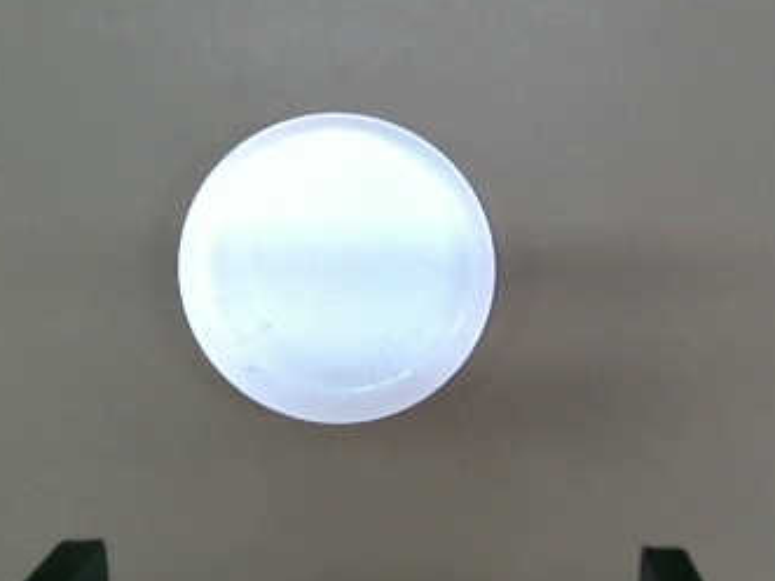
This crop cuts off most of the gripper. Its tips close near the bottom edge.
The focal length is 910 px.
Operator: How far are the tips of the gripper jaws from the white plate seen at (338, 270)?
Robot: 15.4 inches
